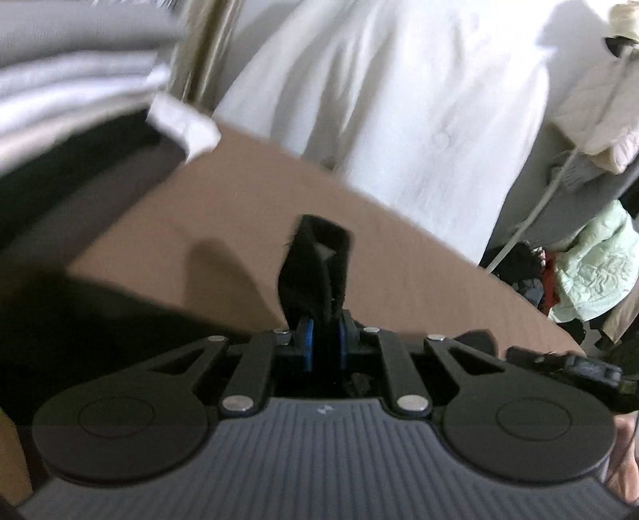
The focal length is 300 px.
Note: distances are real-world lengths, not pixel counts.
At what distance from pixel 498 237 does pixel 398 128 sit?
537 mm

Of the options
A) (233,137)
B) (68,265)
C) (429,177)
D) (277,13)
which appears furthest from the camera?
(277,13)

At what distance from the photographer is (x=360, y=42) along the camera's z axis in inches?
22.26

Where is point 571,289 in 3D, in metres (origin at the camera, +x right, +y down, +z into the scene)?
(0.908, 0.133, 0.796)

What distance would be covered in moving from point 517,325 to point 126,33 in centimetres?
70.3

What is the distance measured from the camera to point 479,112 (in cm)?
60.0

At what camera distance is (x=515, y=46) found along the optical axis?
0.542 metres

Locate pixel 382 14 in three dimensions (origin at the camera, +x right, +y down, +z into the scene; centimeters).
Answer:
(14.6, -57.1, 53.7)

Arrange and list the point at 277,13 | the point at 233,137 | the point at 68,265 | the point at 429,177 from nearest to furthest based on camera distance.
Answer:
the point at 68,265
the point at 233,137
the point at 429,177
the point at 277,13

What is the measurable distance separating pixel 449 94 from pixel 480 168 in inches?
7.77

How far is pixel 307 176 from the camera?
20.58 inches

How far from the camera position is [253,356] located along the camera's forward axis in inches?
3.26

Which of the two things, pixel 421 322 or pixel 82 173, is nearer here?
pixel 82 173

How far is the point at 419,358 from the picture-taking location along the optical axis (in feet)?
0.284

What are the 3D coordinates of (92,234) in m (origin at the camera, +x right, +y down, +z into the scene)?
(-0.200, -0.016, 0.202)

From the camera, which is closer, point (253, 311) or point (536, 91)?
point (253, 311)

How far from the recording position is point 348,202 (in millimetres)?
511

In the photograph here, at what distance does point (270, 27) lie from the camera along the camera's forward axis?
898 millimetres

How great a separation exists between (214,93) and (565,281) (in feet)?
4.920

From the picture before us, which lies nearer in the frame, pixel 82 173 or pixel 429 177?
pixel 82 173

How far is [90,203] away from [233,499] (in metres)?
0.264

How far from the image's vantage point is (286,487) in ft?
0.128

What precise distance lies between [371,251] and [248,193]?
18.8cm
